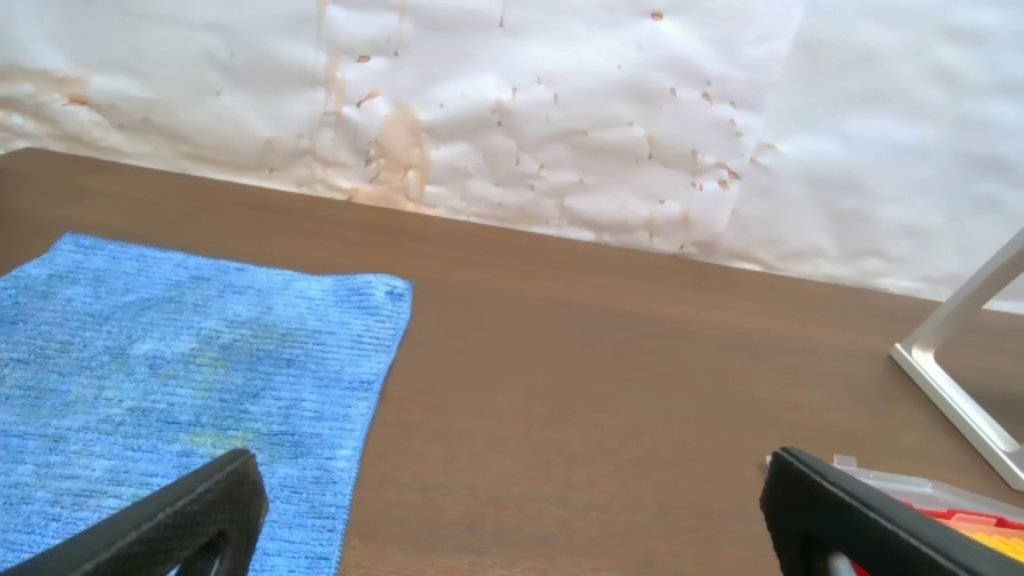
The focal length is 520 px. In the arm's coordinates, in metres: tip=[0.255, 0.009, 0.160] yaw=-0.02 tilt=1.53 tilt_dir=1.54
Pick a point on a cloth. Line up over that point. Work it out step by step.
Cloth: at (183, 357)
Spot straight below the gripper: below the picture
Error right in the picture ≈ -0.195 m
Error up in the picture ≈ 0.192 m
Picture right, in the arm's axes = (cos(yaw), sin(yaw)) = (cos(-0.02), sin(-0.02)) = (1.000, -0.020)
Picture up, in the arm's axes = (-sin(yaw), cos(yaw)) = (0.020, 1.000)
Move = error right * picture right + error up * picture up = -0.195 * (1.000, -0.020) + 0.192 * (0.020, 1.000) = (-0.191, 0.196) m
Target = tip + move = (0.255, 0.009) + (-0.191, 0.196) = (0.064, 0.205) m
Length of the move = sqrt((-0.191)^2 + 0.196^2) = 0.274 m
Lined up before the move (within 0.02 m)? 0.274 >= 0.02, so no
